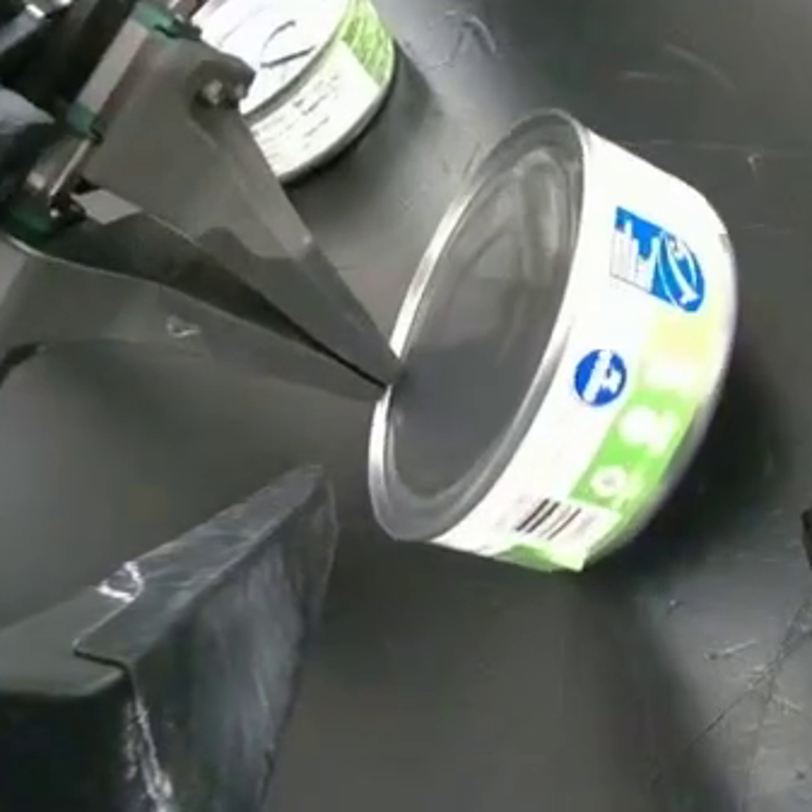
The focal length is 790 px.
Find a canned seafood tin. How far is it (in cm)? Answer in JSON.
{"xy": [550, 343], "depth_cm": 12.3}
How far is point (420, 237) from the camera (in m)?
0.24
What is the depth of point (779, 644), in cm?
14.8
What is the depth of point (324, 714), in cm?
18.3
